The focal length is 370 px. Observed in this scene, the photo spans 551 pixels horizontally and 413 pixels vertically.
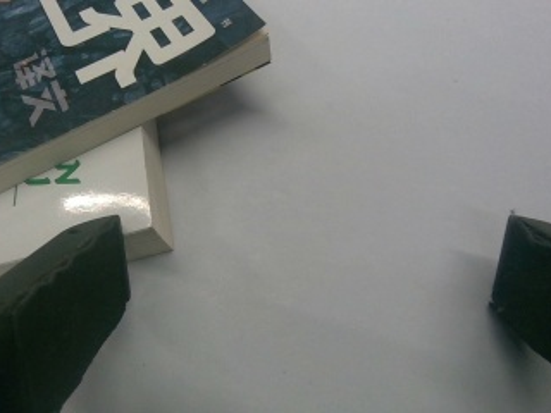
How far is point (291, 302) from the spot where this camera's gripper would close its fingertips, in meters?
0.022

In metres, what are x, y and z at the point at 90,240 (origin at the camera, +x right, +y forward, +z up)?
(-0.035, 0.070, -0.006)

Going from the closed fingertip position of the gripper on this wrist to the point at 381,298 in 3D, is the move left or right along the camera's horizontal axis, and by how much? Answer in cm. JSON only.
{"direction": "right", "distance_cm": 1.9}

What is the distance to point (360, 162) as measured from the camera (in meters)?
0.119

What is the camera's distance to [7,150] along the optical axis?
0.095 meters

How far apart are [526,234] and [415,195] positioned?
0.040 m

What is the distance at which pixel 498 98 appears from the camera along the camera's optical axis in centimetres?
12.9

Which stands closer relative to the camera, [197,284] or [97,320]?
[97,320]

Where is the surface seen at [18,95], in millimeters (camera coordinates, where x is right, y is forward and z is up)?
(-72, 103, 31)

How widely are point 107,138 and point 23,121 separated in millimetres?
21

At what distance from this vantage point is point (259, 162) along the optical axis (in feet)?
0.396

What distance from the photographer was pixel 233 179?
0.388ft

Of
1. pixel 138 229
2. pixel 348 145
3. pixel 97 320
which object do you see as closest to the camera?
pixel 97 320

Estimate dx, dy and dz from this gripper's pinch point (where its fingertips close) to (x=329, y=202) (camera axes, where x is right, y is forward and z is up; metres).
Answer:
(0.007, 0.001, 0.010)

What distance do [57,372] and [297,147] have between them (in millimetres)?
89

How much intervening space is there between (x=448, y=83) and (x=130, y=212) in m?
0.116

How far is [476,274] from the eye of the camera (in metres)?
0.102

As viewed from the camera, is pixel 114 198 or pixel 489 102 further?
pixel 489 102

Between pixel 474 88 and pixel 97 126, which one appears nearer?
pixel 97 126

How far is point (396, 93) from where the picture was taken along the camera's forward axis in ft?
0.433

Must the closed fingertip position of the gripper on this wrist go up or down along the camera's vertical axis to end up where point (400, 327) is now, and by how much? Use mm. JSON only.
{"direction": "down", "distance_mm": 23}

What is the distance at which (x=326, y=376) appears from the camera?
91mm

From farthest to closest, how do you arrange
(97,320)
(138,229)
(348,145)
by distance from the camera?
(348,145) > (138,229) > (97,320)

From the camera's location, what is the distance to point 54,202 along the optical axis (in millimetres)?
98

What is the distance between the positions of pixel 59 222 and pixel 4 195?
1.9 cm

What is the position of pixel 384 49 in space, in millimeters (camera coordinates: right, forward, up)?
(42, 142, 60)

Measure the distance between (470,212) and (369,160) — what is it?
34mm
